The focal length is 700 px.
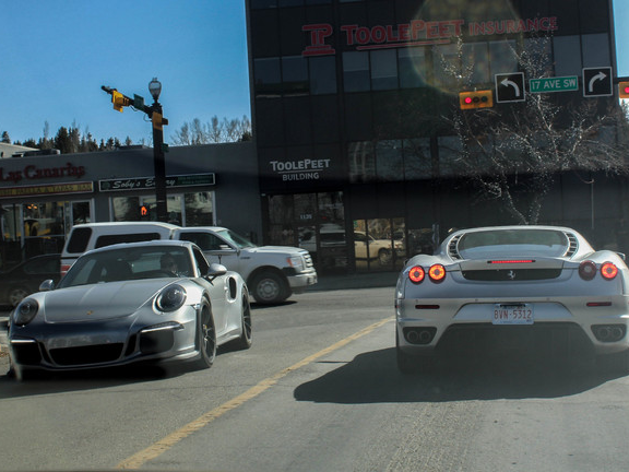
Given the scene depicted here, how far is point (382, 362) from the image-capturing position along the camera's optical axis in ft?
24.7

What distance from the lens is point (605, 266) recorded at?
602 cm

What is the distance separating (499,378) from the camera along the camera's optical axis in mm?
6344

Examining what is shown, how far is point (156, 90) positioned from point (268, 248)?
5505 millimetres

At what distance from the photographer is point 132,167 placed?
3101 centimetres

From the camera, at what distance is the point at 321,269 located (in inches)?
1178

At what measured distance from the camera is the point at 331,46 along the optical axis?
29915mm

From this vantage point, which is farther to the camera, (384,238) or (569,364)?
(384,238)

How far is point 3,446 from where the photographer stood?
4862mm

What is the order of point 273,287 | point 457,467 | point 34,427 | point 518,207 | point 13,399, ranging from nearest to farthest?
point 457,467
point 34,427
point 13,399
point 273,287
point 518,207

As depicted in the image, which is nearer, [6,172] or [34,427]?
[34,427]

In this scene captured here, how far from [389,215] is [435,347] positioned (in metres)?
23.8

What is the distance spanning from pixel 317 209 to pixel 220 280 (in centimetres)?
2161

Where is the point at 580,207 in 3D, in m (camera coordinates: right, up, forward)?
(11.09, 1.21, 29.21)

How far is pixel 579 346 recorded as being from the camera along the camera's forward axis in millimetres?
5938

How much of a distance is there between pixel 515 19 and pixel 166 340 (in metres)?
26.9

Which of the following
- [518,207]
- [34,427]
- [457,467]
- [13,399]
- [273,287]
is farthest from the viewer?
[518,207]

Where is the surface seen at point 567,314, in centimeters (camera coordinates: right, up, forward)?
(209, -65, 579)

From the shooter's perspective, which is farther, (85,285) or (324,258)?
(324,258)

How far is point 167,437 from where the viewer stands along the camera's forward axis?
4.84 metres

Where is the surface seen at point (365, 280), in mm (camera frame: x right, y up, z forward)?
(1881, -1637, 26039)

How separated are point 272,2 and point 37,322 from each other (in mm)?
25747

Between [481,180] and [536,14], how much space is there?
768 centimetres
